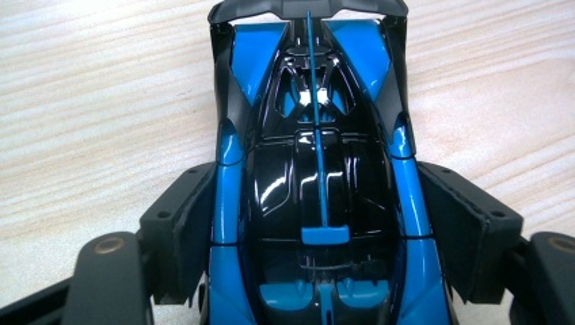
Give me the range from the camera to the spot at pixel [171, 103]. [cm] 12.9
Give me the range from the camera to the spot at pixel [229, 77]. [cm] 8.9
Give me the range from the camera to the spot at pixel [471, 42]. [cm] 13.7
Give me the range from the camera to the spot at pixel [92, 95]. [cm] 13.1
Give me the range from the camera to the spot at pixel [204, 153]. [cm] 11.9
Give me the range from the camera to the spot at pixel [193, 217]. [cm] 6.9
